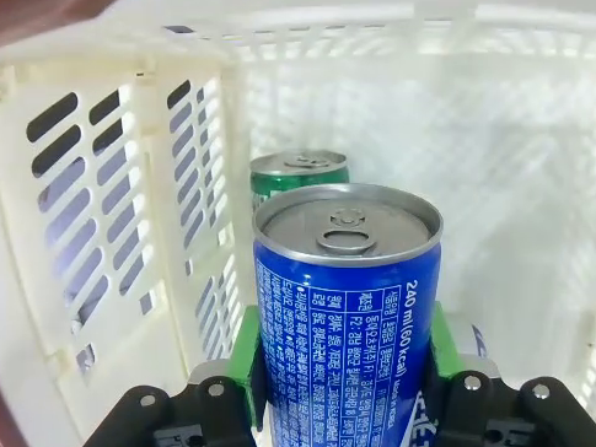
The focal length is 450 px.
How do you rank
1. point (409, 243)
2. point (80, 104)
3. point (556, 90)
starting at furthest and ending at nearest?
point (556, 90)
point (80, 104)
point (409, 243)

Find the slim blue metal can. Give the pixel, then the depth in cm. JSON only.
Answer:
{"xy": [345, 332], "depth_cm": 10.7}

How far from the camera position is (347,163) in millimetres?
225

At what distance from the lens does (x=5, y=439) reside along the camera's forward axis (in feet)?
0.331

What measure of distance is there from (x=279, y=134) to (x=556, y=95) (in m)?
0.158

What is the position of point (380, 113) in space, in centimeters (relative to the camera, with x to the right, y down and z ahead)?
(4.5, -6.0, 23.5)

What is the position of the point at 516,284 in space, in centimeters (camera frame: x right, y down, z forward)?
(13.2, 3.8, 24.6)

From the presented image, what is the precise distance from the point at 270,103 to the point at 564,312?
22.2cm

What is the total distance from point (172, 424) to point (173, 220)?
121 millimetres

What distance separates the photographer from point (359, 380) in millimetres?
111

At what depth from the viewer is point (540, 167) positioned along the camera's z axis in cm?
22.1

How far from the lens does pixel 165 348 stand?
196 mm

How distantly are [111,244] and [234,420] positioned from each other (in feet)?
0.304

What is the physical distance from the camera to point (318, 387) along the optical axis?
114 mm

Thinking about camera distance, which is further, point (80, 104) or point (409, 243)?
point (80, 104)

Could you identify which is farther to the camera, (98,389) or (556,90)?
(556,90)

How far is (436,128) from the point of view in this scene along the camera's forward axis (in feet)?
0.754

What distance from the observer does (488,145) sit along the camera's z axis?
22.5 centimetres
